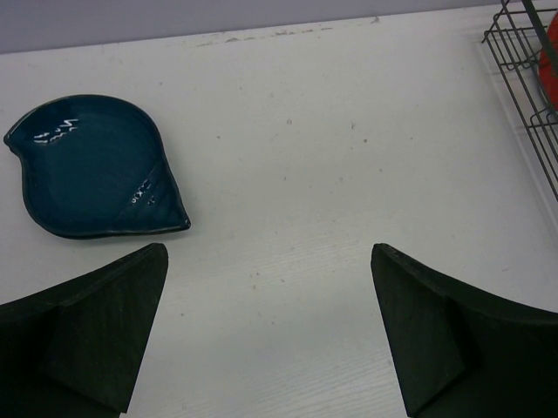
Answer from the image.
Figure out whether the blue plate or the table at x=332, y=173 is nearer the camera. Answer in a sentence.

Of the table and the blue plate, the lower depth value goes to the blue plate.

Can the hand, opened 60 mm, get around the blue plate? (Y/N)

N

